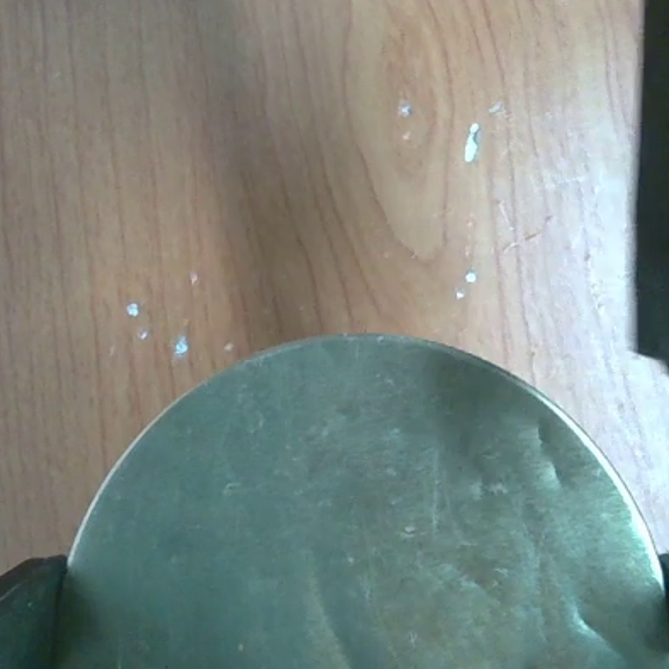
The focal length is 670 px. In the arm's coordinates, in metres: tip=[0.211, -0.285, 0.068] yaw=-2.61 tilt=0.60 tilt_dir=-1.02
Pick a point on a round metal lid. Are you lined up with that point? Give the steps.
Round metal lid: pixel (360, 515)
Where the gripper would land, going straight down: (358, 602)
Error right in the image ≈ 0.000 m
Error up in the image ≈ 0.013 m
Image right, in the arm's axes = (cos(yaw), sin(yaw)) = (cos(-2.61), sin(-2.61)) = (-0.862, -0.507)
Image up, in the arm's axes = (-sin(yaw), cos(yaw)) = (0.507, -0.862)
Move = error right × image right + error up × image up = 0.000 × (-0.862, -0.507) + 0.013 × (0.507, -0.862) = (0.007, -0.011) m
New position = tip + move = (0.211, -0.285) + (0.007, -0.011) = (0.218, -0.296) m
Length of the move = √(0.007² + (-0.011)²) = 0.013 m
Lined up (within 0.02 m)? 0.013 < 0.02, so yes
